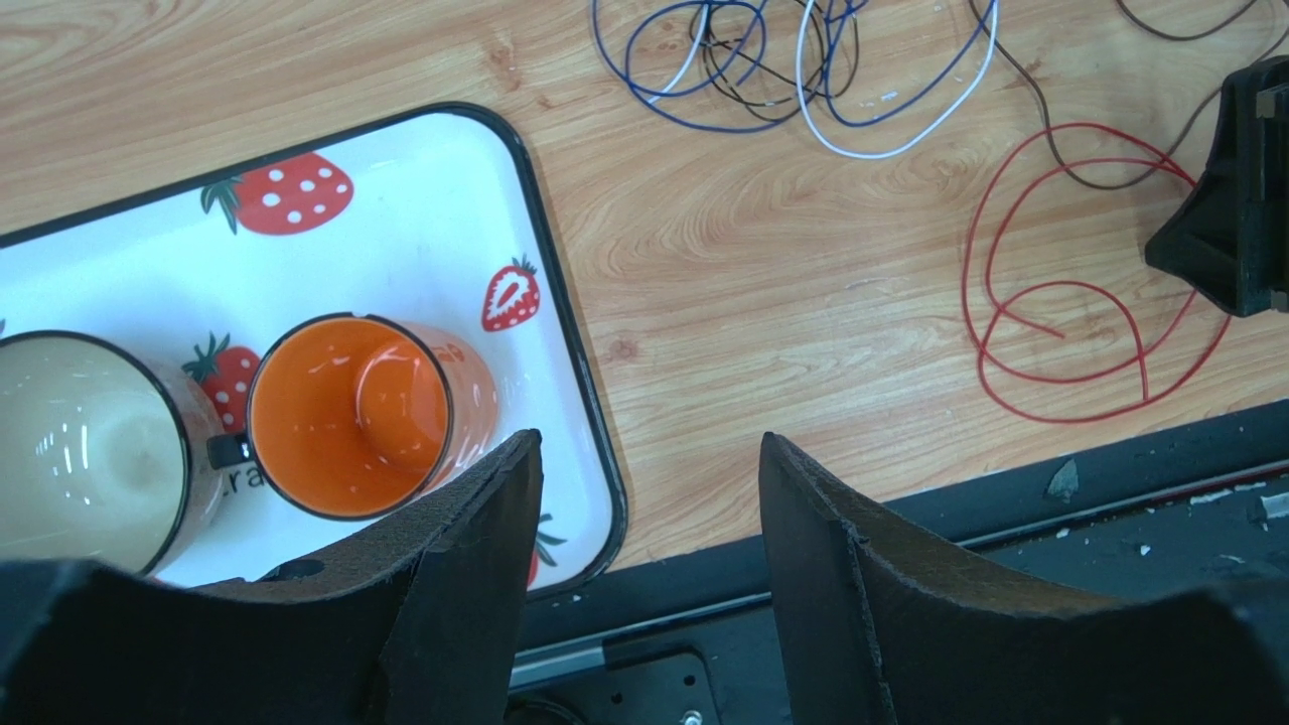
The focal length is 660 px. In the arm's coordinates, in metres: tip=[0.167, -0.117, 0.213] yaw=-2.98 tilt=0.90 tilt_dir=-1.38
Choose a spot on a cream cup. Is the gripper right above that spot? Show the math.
Cream cup: pixel (83, 454)
Going straight down, the gripper lands at: (664, 413)
Offset right in the picture ≈ -0.306 m
Offset up in the picture ≈ -0.026 m
Picture right, in the arm's axes = (cos(yaw), sin(yaw)) = (cos(-2.98), sin(-2.98)) = (-0.987, -0.161)
Picture up, in the arm's axes = (-sin(yaw), cos(yaw)) = (0.161, -0.987)
Move = offset right * picture right + offset up * picture up = -0.306 * (-0.987, -0.161) + (-0.026) * (0.161, -0.987) = (0.298, 0.075) m
Goal = tip + move = (0.167, -0.117) + (0.298, 0.075) = (0.465, -0.042) m
Distance to move = sqrt(0.298^2 + 0.075^2) = 0.307 m
Lined up (within 0.02 m)? 0.307 >= 0.02, so no
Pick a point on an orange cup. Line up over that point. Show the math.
Orange cup: pixel (351, 415)
Going straight down, the gripper lands at: (664, 413)
Offset right in the picture ≈ -0.166 m
Offset up in the picture ≈ -0.003 m
Picture right, in the arm's axes = (cos(yaw), sin(yaw)) = (cos(-2.98), sin(-2.98)) = (-0.987, -0.161)
Picture up, in the arm's axes = (-sin(yaw), cos(yaw)) = (0.161, -0.987)
Move = offset right * picture right + offset up * picture up = -0.166 * (-0.987, -0.161) + (-0.003) * (0.161, -0.987) = (0.163, 0.030) m
Goal = tip + move = (0.167, -0.117) + (0.163, 0.030) = (0.330, -0.087) m
Distance to move = sqrt(0.163^2 + 0.030^2) = 0.166 m
Lined up before moving (within 0.02 m)? 0.166 >= 0.02, so no
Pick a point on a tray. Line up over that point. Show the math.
Tray: pixel (408, 227)
Going straight down, the gripper lands at: (664, 413)
Offset right in the picture ≈ -0.141 m
Offset up in the picture ≈ 0.099 m
Picture right, in the arm's axes = (cos(yaw), sin(yaw)) = (cos(-2.98), sin(-2.98)) = (-0.987, -0.161)
Picture up, in the arm's axes = (-sin(yaw), cos(yaw)) = (0.161, -0.987)
Move = offset right * picture right + offset up * picture up = -0.141 * (-0.987, -0.161) + 0.099 * (0.161, -0.987) = (0.155, -0.075) m
Goal = tip + move = (0.167, -0.117) + (0.155, -0.075) = (0.322, -0.192) m
Distance to move = sqrt(0.155^2 + (-0.075)^2) = 0.172 m
Lined up before moving (within 0.02 m)? 0.172 >= 0.02, so no
